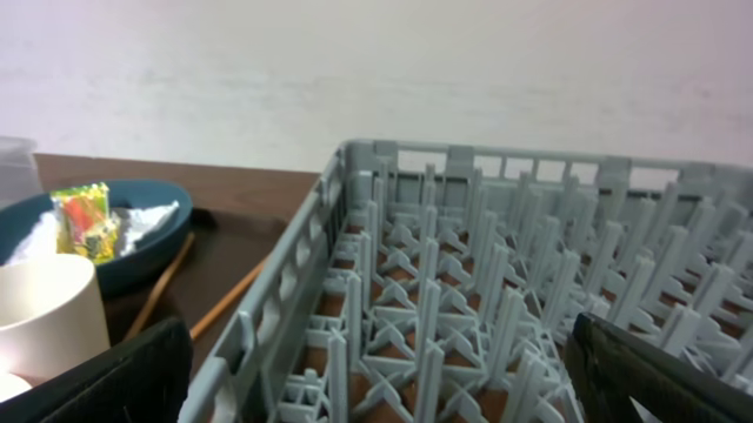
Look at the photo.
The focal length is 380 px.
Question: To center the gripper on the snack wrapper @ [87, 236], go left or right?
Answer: left

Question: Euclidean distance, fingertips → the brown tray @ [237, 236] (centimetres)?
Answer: 40.1

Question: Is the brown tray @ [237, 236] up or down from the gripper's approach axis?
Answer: down

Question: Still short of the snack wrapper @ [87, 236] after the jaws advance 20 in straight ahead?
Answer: no

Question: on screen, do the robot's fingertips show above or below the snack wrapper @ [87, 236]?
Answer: below

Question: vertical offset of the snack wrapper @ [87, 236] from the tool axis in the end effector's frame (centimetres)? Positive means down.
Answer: 12.0

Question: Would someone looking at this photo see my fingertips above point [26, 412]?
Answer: yes

